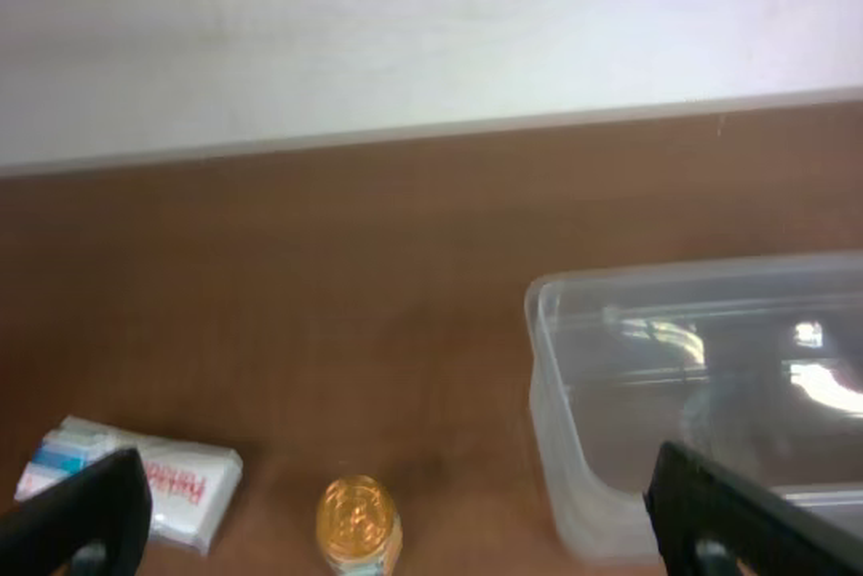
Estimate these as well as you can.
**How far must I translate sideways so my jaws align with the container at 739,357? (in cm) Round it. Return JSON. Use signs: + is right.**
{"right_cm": 23}

